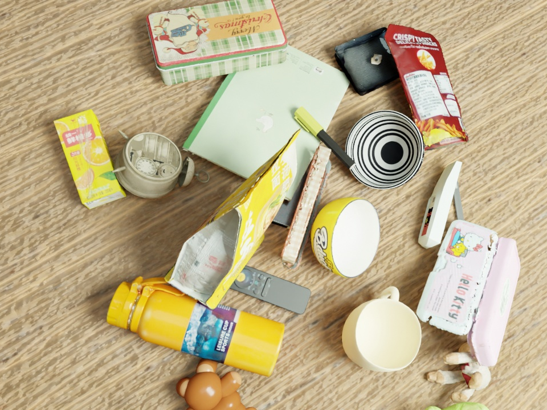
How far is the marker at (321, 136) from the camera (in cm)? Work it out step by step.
Edges: (295, 109), (352, 166)
True span parallel to the image plane ~ 12.3 cm
Span in pixels = sqrt((352 - 295)**2 + (166 - 109)**2) = 81 px
Focal length ~ 520 px
Distance = focal length * true span / span in pixels = 520 * 12.3 / 81 = 79.0 cm
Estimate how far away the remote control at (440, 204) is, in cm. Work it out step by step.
Edges: (457, 160), (434, 246)
True span parallel to the image plane ~ 14.1 cm
Span in pixels = sqrt((457 - 434)**2 + (246 - 160)**2) = 89 px
Distance = focal length * true span / span in pixels = 520 * 14.1 / 89 = 82.4 cm
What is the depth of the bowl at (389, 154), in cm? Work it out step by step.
Edges: (345, 149), (424, 149)
True span parallel to the image plane ~ 12.4 cm
Span in pixels = 424 - 345 = 79 px
Distance = focal length * true span / span in pixels = 520 * 12.4 / 79 = 81.6 cm
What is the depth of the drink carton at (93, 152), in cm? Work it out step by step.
Edges: (73, 114), (105, 203)
True span parallel to the image plane ~ 13.9 cm
Span in pixels = sqrt((105 - 73)**2 + (203 - 114)**2) = 95 px
Distance = focal length * true span / span in pixels = 520 * 13.9 / 95 = 76.1 cm
